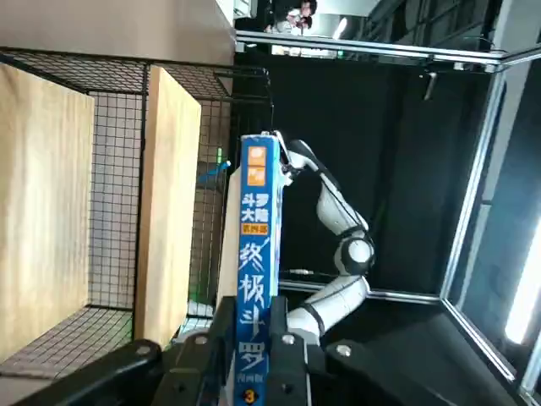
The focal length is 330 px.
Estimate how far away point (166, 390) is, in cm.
7.8
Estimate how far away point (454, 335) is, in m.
1.483
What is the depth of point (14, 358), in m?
0.344
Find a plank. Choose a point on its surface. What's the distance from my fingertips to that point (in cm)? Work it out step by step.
Where the fingertips would meet: pixel (254, 314), depth ≈ 15.6 cm
Plank: pixel (46, 117), depth ≈ 34.8 cm
Ahead = object depth - fingertip depth = 34.8 - 15.6 = 19.2 cm
Right of the fingertips ≈ -23.3 cm
Down from the fingertips ≈ -14.7 cm
Total distance = √(ahead² + right² + down²) = √(19.2² + (-23.3)² + (-14.7)²) = 33.6 cm
